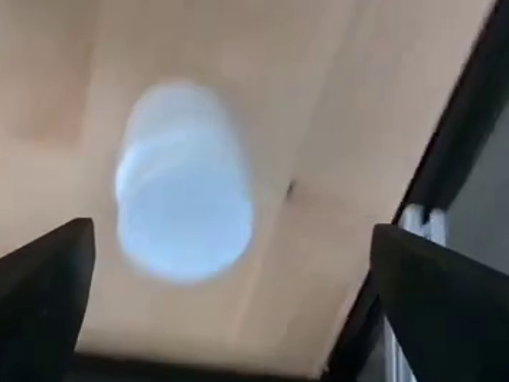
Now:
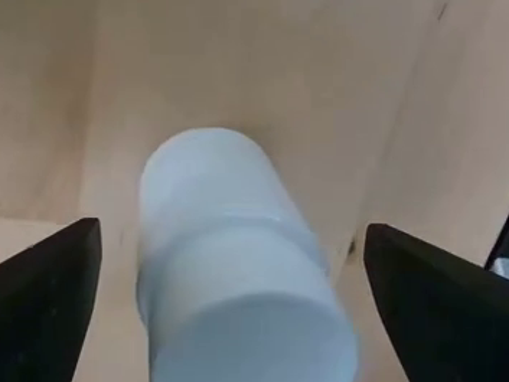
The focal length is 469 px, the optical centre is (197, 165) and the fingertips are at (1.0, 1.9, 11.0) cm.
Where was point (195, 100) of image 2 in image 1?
[171, 58]
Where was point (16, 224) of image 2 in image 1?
[34, 144]
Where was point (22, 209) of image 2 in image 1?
[39, 133]
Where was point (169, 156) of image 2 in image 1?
[149, 107]
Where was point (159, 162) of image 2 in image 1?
[142, 108]
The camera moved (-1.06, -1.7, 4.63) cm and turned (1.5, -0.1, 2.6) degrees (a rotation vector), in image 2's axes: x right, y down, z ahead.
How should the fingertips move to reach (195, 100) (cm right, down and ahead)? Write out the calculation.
Same point in image 1: (171, 58)
Lens distortion: small
With the camera's turn undone = (171, 58) rotated by (-1.5, 0.1, -2.6) degrees = (167, 72)
Parallax in x = 167 - 195 = -28 px
Pixels from centre = 167 - 197 = -30 px
Depth = (focal length * move right - pixels from centre * move ahead) / parallax = (469 * (-1.06) - (-30) * 4.63) / (-28) = (-497.14 - (-138.9)) / (-28) = -358.24 / (-28) = 12.8 cm
Right of the camera = (x - centre x) * depth / focal length = (195 - 197) * 12.8 / 469 = -0.1 cm
Down from the camera = (y - centre y) * depth / focal length = (100 - 165) * 12.8 / 469 = -1.8 cm
From the fingertips = (right, down, depth) - fingertips = (-0.1, -1.8, 12.8) - (1.0, 1.9, 11.0) = (-1.1, -3.7, 1.8) cm
Between the fingers? no
